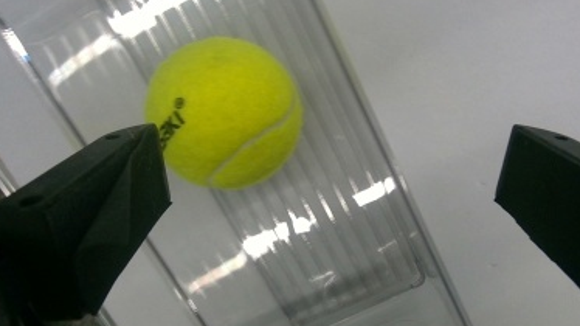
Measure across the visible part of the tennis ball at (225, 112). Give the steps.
Physical size ≈ 6.0 cm
Opposite edges: (192, 44), (258, 181)
Apparent size = sqrt((258 - 192)^2 + (181 - 44)^2) = 152 px
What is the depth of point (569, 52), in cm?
18.4
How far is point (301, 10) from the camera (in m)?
0.177
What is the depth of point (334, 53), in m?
0.182
